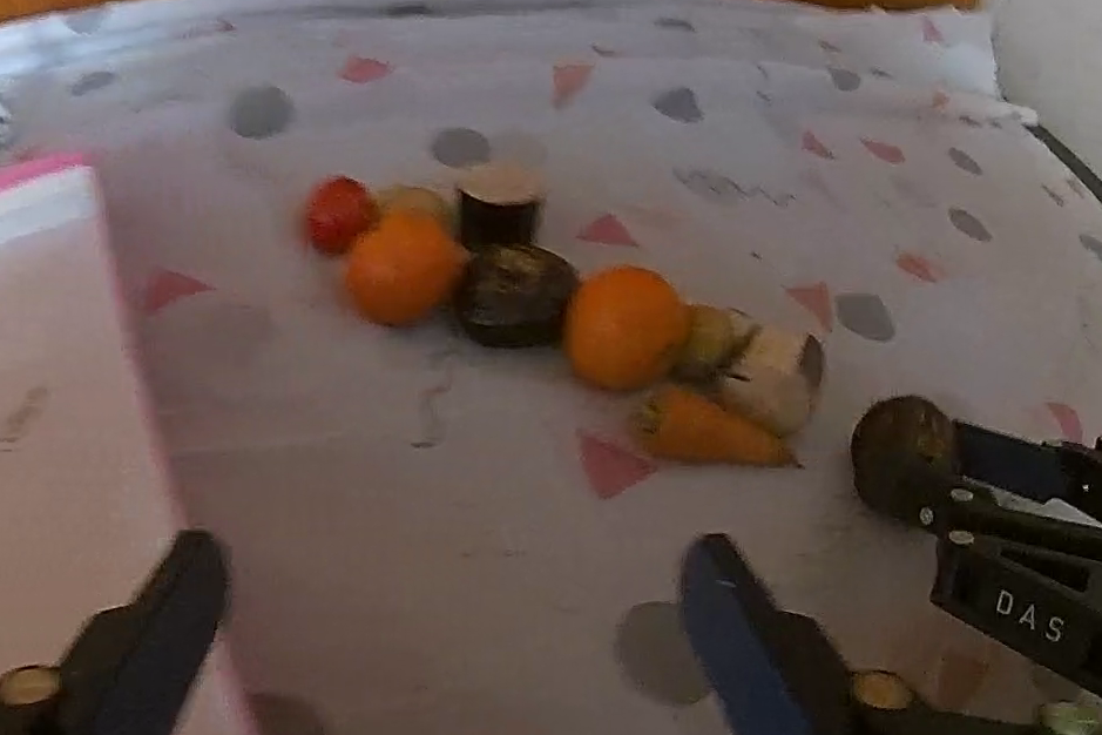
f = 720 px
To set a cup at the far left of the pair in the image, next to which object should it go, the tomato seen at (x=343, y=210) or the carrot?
The tomato.

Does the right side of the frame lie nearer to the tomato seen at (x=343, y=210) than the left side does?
No.

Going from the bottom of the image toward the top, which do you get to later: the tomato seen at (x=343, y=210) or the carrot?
The tomato.

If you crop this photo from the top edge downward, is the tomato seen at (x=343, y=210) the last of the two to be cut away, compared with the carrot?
No.

